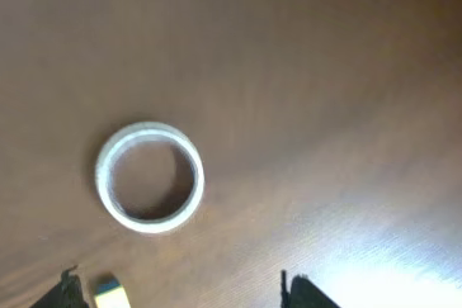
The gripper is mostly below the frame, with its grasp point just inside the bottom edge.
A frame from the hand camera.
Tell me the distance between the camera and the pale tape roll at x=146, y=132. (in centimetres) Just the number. 37.1
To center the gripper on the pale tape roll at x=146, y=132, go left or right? left
